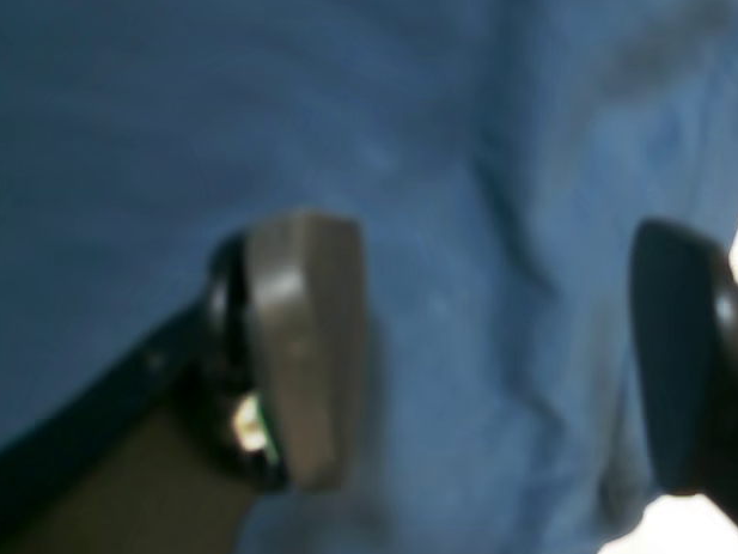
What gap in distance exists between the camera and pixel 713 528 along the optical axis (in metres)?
0.18

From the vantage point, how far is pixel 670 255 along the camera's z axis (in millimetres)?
89

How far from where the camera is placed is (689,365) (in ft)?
0.27

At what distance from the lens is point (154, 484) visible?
78 millimetres

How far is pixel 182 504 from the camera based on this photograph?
8.3 cm

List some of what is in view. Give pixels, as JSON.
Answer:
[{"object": "shirt", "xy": [87, 62]}]
